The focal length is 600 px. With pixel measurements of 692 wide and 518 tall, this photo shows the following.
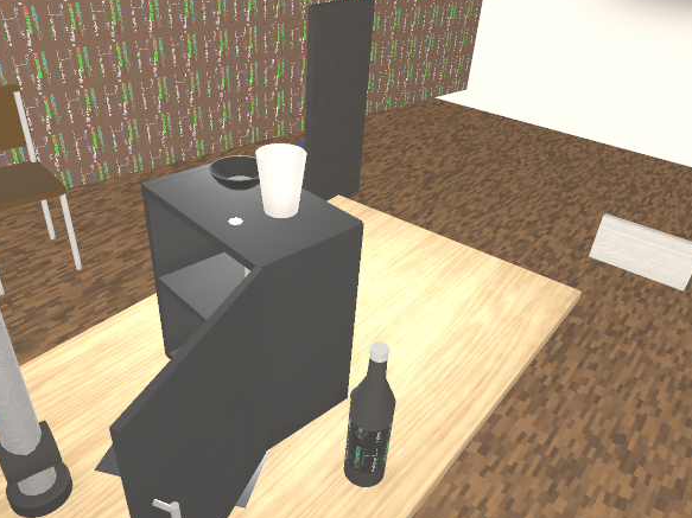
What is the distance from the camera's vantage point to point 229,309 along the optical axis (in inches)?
31.59

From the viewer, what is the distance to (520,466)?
2.19 metres

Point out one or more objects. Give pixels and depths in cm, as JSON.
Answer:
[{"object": "bottle", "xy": [370, 422], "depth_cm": 97.2}, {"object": "bowl", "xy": [235, 171], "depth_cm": 113.7}, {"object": "cup", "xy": [280, 178], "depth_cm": 96.5}]

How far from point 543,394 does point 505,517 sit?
66.6 cm

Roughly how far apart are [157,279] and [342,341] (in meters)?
0.40

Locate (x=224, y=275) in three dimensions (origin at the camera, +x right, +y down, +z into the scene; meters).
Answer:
(-0.248, 0.034, 1.213)

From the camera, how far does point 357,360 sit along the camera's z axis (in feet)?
4.42

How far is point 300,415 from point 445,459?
0.29 meters

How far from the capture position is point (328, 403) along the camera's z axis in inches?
47.19

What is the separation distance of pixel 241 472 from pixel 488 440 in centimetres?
151.2

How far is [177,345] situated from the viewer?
4.292 ft

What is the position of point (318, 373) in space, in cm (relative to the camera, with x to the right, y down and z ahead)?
(-5.2, 22.0, 112.5)

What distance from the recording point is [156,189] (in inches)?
42.40

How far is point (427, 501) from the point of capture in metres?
2.03

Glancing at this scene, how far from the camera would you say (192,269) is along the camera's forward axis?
4.014 feet
